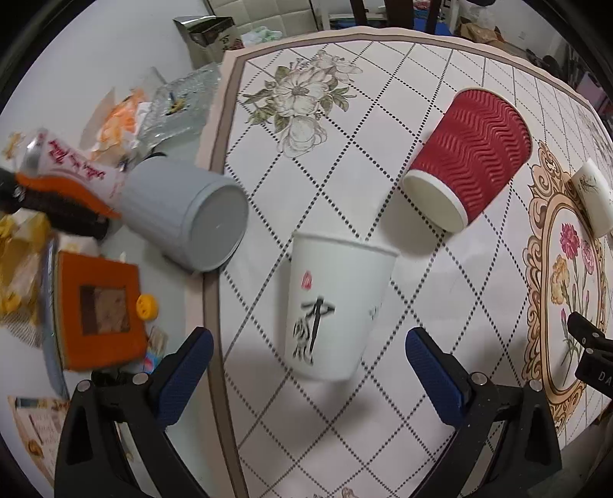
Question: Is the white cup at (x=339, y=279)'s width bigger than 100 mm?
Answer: No.

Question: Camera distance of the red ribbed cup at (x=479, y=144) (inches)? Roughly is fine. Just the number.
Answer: 5

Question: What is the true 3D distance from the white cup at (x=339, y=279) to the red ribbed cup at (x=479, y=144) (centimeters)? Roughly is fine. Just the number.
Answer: 14

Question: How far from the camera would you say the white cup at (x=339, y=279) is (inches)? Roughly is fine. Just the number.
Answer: 5

